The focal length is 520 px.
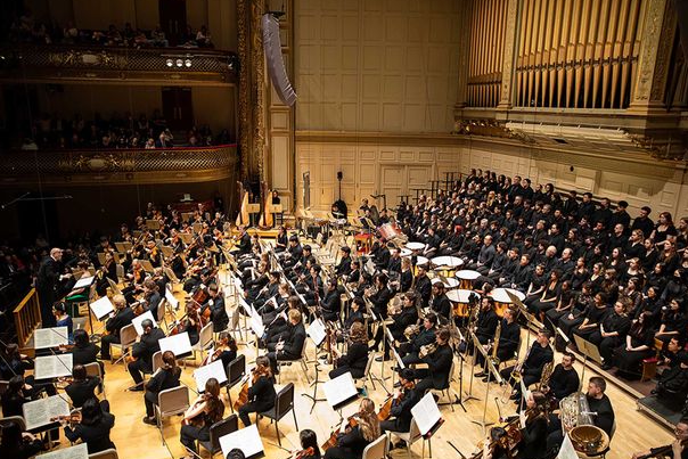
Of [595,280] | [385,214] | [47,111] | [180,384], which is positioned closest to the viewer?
[180,384]

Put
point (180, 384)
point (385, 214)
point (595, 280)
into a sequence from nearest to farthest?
point (180, 384) < point (595, 280) < point (385, 214)

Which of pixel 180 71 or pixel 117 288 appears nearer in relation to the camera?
pixel 117 288

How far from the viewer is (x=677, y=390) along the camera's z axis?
7.22 metres

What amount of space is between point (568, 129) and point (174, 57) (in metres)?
12.1

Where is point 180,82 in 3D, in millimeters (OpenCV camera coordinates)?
(-5408, -4860, 17309)

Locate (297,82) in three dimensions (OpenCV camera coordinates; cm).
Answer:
(-165, -525, 1869)

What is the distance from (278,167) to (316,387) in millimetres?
12003

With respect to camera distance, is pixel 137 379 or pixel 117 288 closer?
pixel 137 379

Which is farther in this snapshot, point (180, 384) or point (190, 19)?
point (190, 19)

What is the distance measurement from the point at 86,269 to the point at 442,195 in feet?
36.0

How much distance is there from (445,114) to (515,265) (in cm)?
997

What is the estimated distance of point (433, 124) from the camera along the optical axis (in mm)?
19645

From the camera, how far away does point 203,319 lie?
9.06m

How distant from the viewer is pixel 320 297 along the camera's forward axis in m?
10.9

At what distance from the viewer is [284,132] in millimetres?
18812

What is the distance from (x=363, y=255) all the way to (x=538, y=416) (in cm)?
737

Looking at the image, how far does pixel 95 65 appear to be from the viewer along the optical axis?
52.8ft

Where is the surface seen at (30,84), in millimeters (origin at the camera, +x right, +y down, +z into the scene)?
(-10570, -4872, 17621)

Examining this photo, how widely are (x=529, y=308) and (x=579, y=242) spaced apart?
1.95 meters

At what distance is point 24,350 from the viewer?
30.5ft

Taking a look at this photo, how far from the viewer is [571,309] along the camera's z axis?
9464 mm

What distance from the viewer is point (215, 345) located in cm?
900
